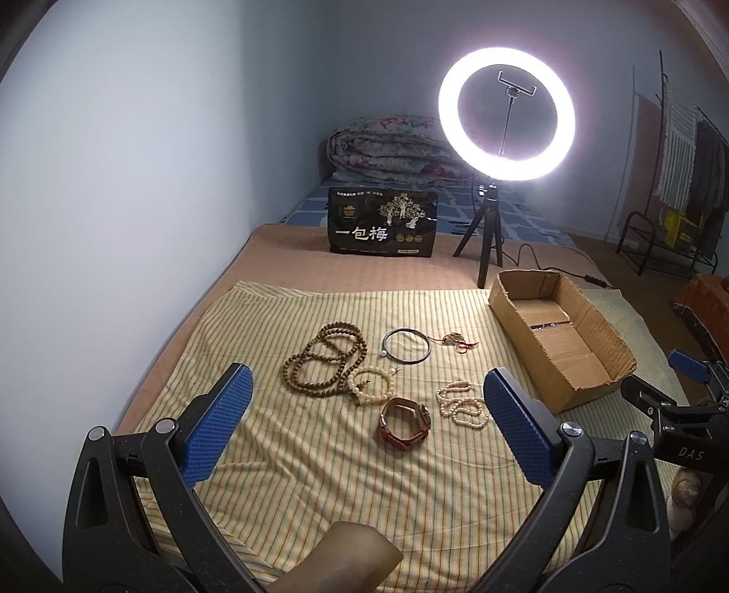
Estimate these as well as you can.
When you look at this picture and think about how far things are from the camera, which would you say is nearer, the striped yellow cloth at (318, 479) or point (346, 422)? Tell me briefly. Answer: The striped yellow cloth at (318, 479).
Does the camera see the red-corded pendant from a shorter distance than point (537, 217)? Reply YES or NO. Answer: YES
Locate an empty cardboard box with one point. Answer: (557, 333)
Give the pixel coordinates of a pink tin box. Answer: I don't see the pink tin box anywhere in the frame.
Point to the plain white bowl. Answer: This image doesn't seem to have a plain white bowl in it.
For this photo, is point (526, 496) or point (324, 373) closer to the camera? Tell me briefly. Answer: Should be point (526, 496).
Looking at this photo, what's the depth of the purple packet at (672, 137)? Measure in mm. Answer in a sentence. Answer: No purple packet in view, so I can't say.
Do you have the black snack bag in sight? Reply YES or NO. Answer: YES
